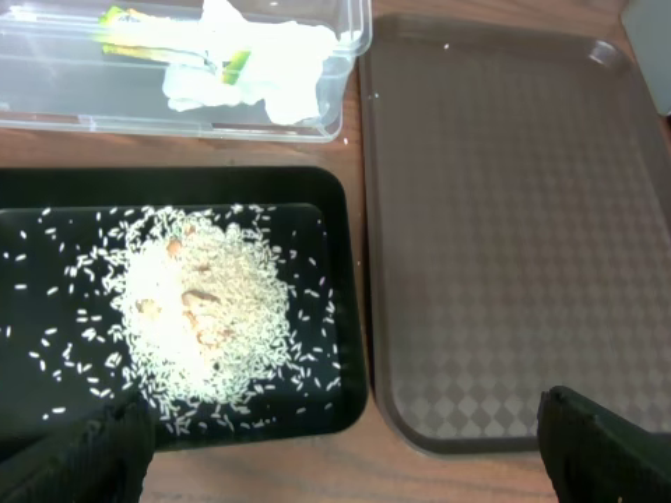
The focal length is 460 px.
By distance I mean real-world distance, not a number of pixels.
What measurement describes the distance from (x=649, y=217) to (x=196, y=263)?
0.400 m

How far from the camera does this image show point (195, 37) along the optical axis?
0.973 ft

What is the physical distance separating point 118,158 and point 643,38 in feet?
1.807

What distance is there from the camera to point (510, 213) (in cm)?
39.2

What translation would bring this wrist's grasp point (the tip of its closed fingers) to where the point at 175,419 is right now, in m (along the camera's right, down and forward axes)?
(-0.104, 0.075, 0.198)

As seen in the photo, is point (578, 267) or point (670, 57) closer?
point (578, 267)

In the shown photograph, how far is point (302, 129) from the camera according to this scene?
0.391 metres

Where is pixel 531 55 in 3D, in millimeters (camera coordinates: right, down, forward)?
(208, -208, 476)

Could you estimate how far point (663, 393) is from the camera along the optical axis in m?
0.346

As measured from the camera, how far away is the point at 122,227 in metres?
0.339

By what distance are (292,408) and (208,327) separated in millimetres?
80

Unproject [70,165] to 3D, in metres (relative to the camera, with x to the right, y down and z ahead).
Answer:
(-0.208, -0.067, 0.356)

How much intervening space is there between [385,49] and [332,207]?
197 millimetres

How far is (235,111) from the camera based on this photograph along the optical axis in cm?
36.9

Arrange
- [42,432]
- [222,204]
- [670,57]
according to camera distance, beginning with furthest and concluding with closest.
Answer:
[670,57] → [222,204] → [42,432]

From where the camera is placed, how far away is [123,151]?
36.8 cm

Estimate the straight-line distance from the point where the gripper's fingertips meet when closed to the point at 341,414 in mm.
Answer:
224

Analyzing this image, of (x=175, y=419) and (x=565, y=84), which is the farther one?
(x=565, y=84)

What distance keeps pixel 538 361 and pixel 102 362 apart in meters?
0.312

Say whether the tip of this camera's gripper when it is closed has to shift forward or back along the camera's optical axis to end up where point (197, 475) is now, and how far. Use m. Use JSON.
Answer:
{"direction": "forward", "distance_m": 0.188}

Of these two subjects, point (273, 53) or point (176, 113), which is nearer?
point (273, 53)

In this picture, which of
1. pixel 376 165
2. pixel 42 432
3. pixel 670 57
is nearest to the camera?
pixel 42 432

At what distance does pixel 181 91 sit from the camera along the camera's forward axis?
34.8 cm

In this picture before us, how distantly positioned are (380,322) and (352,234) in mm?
74

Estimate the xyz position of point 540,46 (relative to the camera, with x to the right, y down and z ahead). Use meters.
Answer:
(0.220, -0.220, 0.482)

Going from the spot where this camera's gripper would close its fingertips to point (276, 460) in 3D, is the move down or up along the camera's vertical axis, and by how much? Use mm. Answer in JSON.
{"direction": "down", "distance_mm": 101}

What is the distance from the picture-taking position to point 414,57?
1.473 feet
